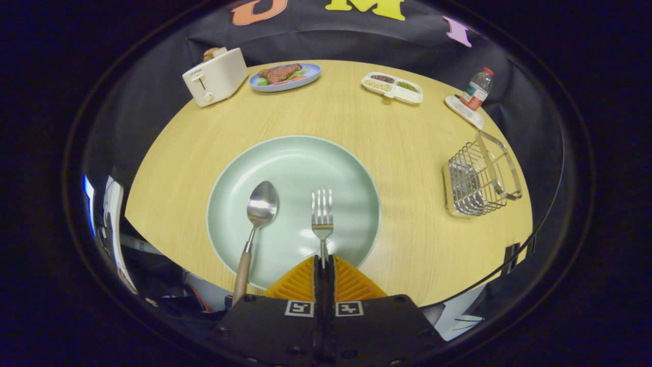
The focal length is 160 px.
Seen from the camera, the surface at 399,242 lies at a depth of 17.4 cm.
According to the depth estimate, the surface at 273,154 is 21.0 cm from the camera.
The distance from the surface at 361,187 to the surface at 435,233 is 12.5 cm.
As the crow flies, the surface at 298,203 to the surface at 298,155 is 7.5 cm.
